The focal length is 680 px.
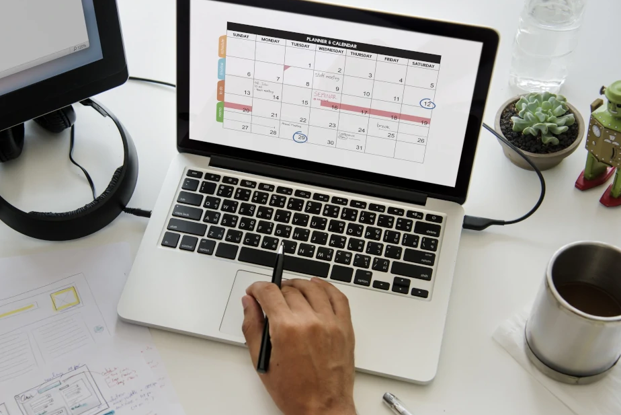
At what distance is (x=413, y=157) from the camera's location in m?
0.85

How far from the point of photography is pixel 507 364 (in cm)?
79

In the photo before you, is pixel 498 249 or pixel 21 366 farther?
pixel 498 249

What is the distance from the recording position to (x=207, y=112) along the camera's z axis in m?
0.87

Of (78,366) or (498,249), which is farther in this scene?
(498,249)

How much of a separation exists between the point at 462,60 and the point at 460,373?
0.36 m

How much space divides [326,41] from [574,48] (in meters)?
0.48

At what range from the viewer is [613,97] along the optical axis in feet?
2.65

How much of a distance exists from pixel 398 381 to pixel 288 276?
0.18 m

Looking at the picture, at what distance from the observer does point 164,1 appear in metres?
1.17

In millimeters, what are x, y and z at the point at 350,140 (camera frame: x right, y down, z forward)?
(50, -84, 857)

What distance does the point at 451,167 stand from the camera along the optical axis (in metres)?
0.85

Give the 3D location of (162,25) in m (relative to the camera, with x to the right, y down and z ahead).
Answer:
(-0.25, -0.31, 1.14)

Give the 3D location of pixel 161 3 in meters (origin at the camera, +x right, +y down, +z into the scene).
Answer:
(-0.26, -0.35, 1.17)

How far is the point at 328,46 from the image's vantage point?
0.81 metres

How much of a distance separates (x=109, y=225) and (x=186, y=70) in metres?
0.23

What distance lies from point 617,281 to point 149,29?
81 centimetres

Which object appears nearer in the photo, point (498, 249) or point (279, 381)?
point (279, 381)

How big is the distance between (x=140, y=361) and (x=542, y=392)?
0.45 metres

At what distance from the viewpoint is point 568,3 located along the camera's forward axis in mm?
1076

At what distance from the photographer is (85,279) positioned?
0.83 metres
